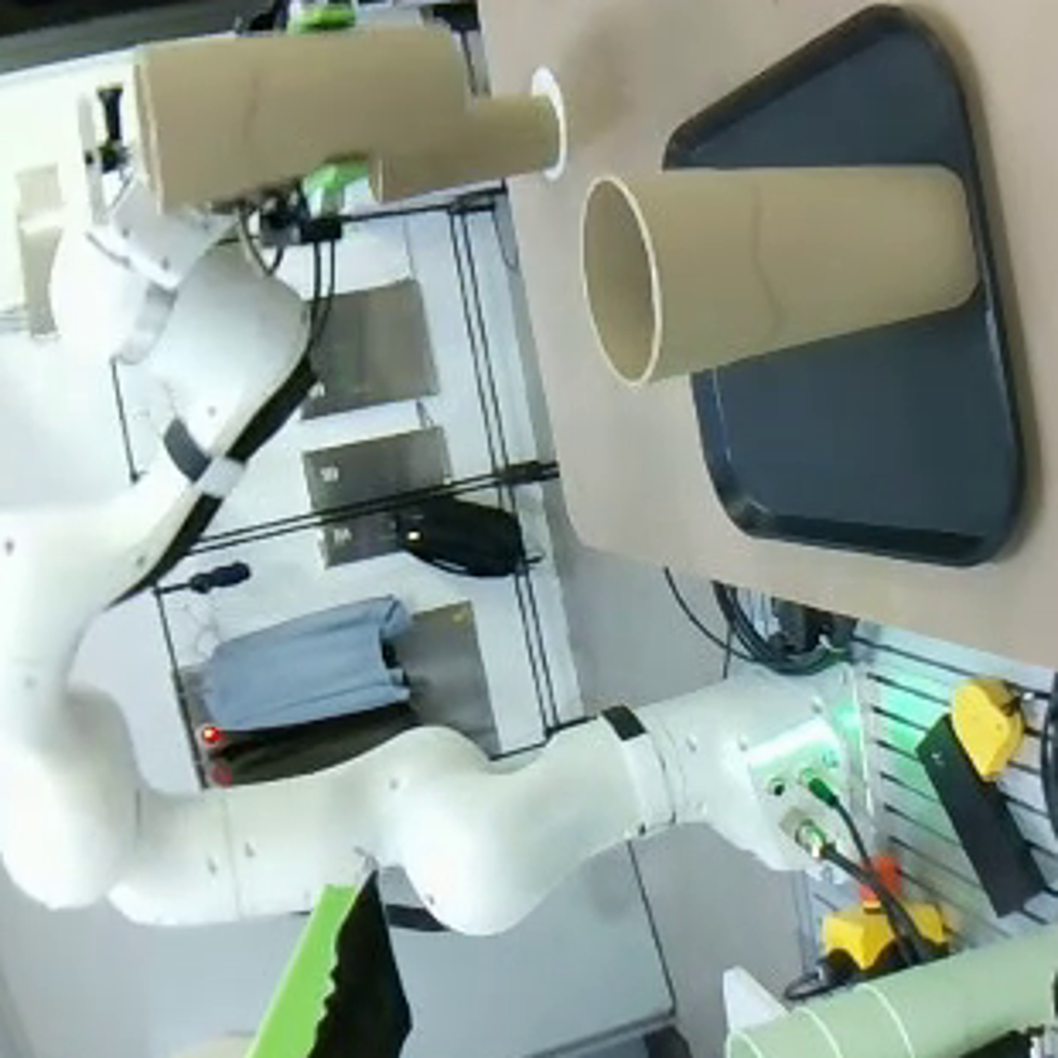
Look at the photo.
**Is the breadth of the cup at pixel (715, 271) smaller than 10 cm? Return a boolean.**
True

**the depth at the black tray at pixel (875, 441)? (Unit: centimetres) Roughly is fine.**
64 cm.

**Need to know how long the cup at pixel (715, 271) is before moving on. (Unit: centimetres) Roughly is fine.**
17 cm.

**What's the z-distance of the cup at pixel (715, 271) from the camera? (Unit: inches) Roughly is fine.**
18 in.

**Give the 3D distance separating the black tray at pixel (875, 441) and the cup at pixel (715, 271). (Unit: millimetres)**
211 mm.

